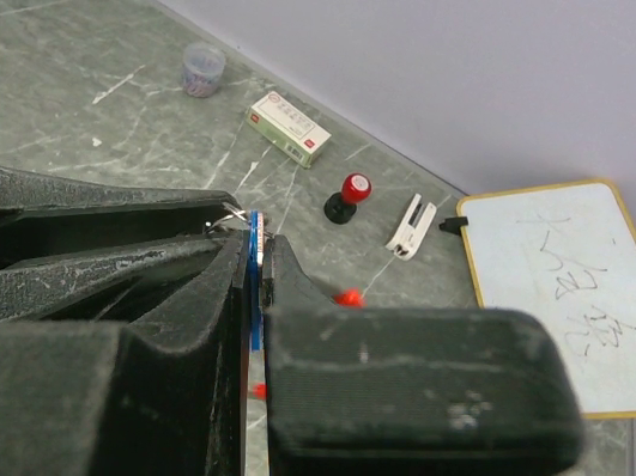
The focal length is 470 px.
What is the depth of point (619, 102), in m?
0.566
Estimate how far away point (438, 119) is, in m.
0.702
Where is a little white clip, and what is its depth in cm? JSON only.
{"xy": [413, 225], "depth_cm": 64.8}
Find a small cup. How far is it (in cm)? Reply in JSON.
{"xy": [204, 60], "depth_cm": 66.2}
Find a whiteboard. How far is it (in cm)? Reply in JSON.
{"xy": [555, 251], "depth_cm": 61.9}
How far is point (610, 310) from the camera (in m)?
0.568
